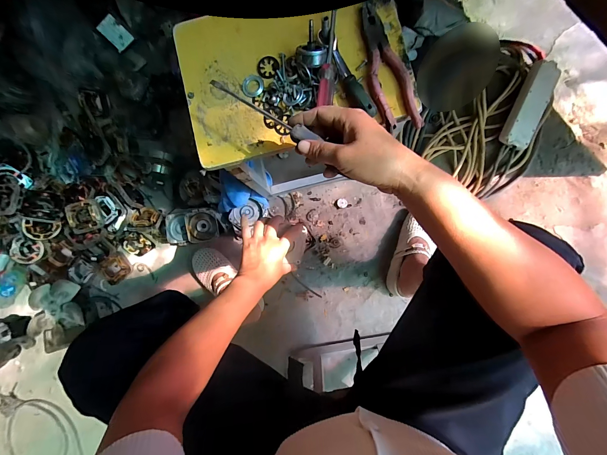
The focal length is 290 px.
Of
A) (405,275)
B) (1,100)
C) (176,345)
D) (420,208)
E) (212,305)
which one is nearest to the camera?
(420,208)

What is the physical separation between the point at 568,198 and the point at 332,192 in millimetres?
624

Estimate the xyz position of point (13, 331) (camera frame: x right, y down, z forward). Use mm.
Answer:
(-815, 293, 808)

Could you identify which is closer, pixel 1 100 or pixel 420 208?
pixel 420 208

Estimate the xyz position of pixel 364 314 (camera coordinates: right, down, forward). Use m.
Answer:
(0.170, 0.244, 0.803)

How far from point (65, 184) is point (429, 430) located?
3.377 ft

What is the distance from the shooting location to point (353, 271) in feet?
2.678

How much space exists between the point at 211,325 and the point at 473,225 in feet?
1.111

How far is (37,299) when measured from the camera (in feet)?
2.681

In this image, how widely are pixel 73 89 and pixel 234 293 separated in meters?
0.904

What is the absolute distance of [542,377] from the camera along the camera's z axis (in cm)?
26.4

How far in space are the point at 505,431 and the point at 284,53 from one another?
0.597 metres

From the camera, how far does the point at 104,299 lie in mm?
845

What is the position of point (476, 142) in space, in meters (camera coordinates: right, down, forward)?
(0.472, -0.232, 0.785)

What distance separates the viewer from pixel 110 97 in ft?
2.973

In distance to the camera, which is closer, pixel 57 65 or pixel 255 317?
pixel 255 317

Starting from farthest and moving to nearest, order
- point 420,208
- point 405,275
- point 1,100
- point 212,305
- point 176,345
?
1. point 1,100
2. point 405,275
3. point 212,305
4. point 176,345
5. point 420,208

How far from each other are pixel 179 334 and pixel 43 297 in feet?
2.424

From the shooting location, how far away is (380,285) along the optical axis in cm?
80.7

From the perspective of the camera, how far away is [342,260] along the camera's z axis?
818 millimetres

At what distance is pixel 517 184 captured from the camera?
79.0 cm

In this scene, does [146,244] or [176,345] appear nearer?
[176,345]

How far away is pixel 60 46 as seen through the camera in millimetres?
837
